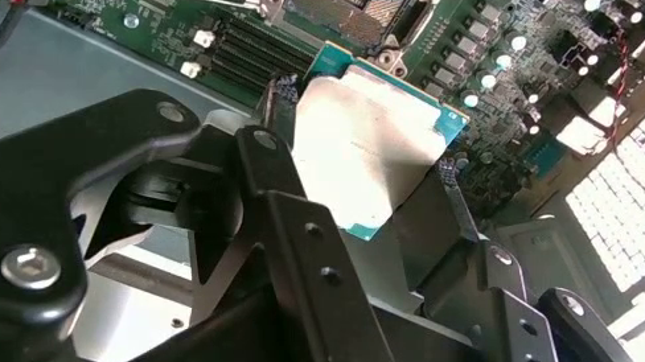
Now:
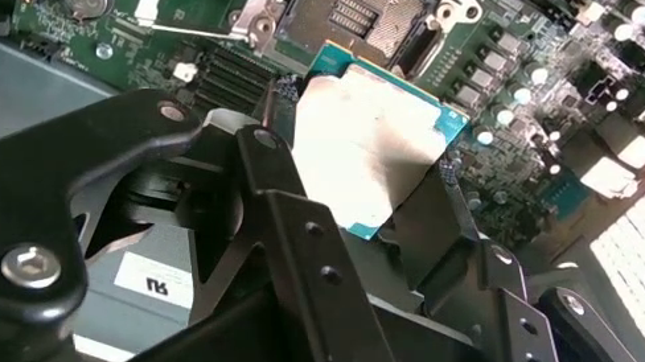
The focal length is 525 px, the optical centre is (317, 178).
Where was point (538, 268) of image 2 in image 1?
[520, 220]
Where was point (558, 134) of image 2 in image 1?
[536, 96]
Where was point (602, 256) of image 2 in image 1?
[575, 207]
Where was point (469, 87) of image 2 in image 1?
[456, 54]
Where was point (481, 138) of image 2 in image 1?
[468, 100]
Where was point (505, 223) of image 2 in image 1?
[491, 183]
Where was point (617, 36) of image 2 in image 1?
[587, 7]
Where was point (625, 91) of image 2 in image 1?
[595, 57]
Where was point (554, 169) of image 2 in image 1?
[533, 130]
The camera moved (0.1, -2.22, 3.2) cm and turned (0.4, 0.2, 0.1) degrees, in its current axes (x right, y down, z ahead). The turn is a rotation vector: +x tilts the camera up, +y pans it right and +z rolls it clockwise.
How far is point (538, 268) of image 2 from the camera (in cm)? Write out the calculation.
Same point in image 1: (520, 220)
Lens distortion: small
With the camera's turn undone = (520, 220) rotated by (-0.4, -0.2, -0.1) degrees = (518, 223)
Parallax in y = 223 - 268 = -45 px
Pixels from centre = 223 - 178 = 45 px
Depth = (focal length · move down - pixels from centre · move ahead) / parallax = (525 · (-2.22) - 45 · 3.2) / (-45) = (-1165.5 - 144) / (-45) = -1309.5 / (-45) = 29.1 cm
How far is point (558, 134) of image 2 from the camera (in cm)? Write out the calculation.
Same point in image 1: (536, 96)
Lens distortion: small
With the camera's turn undone = (536, 96) rotated by (-0.4, -0.2, -0.1) degrees = (533, 99)
Parallax in y = 99 - 134 = -35 px
Pixels from centre = 99 - 178 = -79 px
Depth = (focal length · move down - pixels from centre · move ahead) / parallax = (525 · (-2.22) - (-79) · 3.2) / (-35) = (-1165.5 - (-252.8)) / (-35) = -912.7 / (-35) = 26.1 cm
